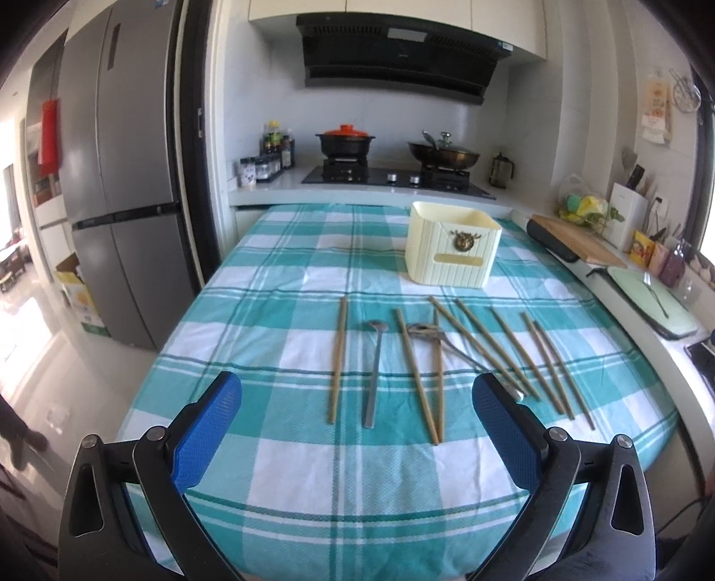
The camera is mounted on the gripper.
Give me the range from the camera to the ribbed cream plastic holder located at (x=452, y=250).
About 0.458 m
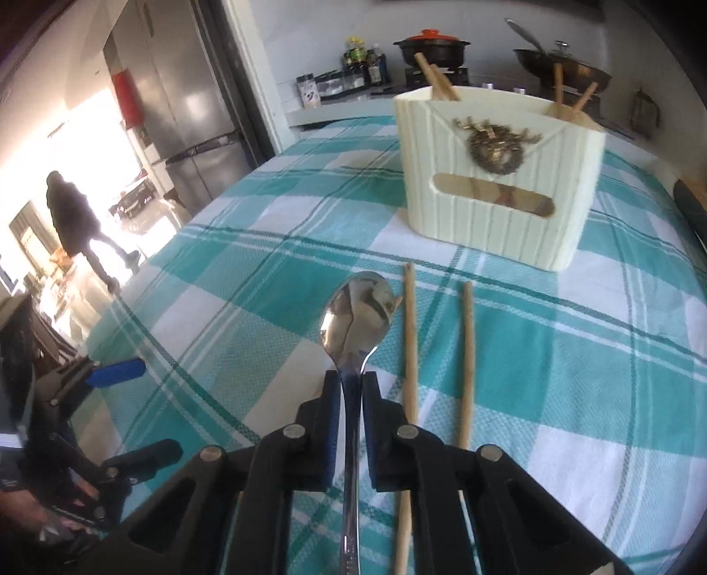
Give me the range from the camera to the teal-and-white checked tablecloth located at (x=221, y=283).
About 0.258 m
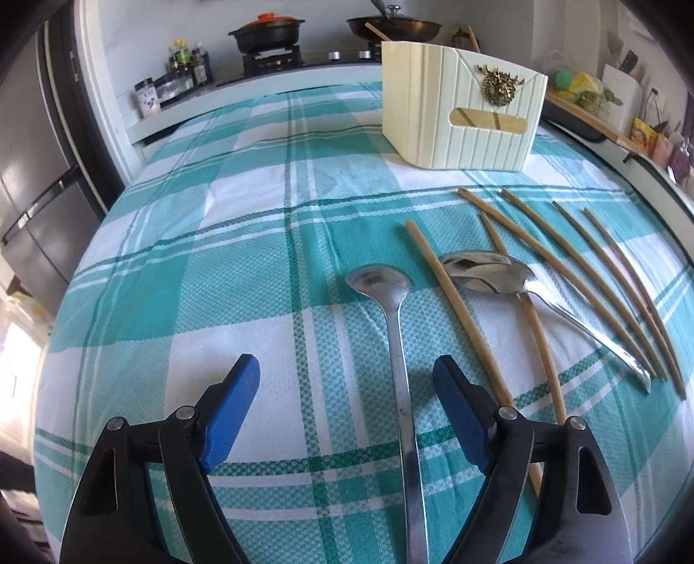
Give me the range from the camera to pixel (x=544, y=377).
About 0.107 m
